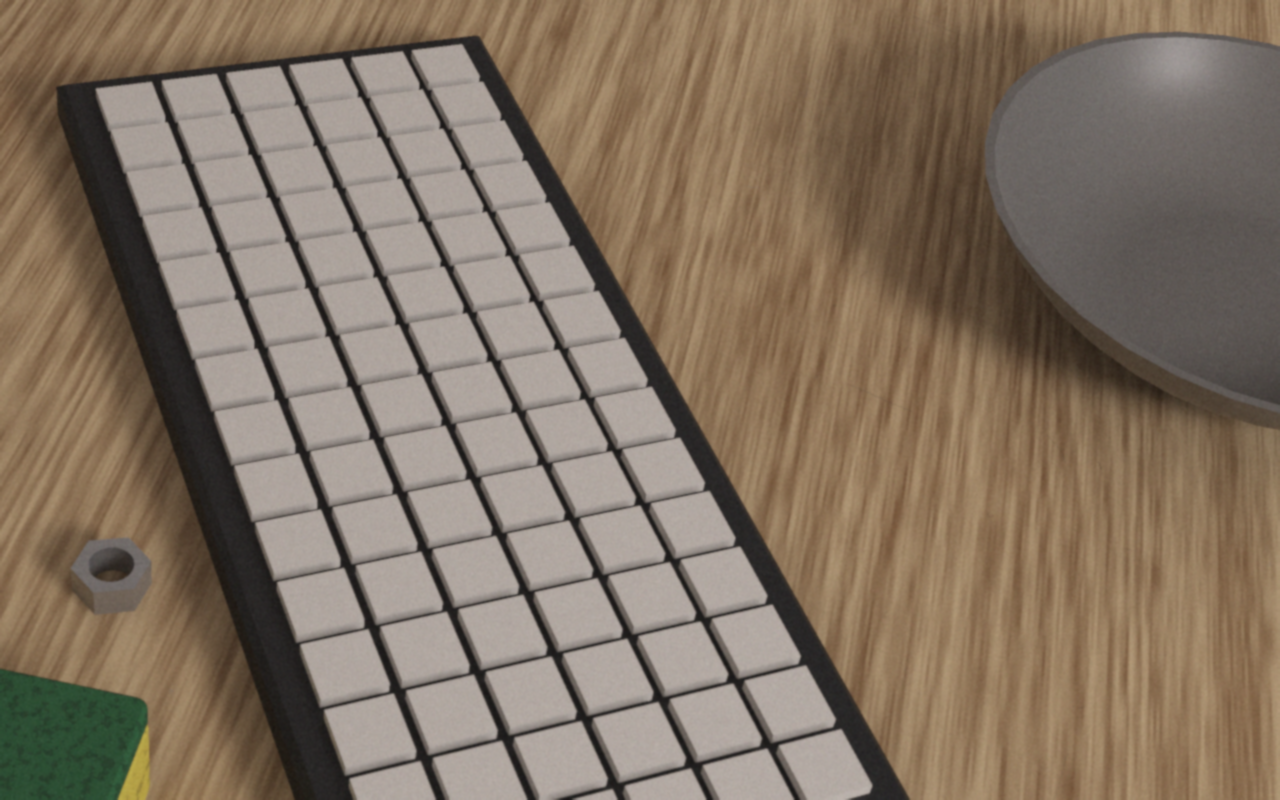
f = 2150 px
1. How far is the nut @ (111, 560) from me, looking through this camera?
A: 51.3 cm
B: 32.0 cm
A
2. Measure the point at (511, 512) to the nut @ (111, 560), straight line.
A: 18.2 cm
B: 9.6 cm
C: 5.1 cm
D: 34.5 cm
B
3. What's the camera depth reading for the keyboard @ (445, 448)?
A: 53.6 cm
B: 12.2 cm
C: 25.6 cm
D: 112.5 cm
A
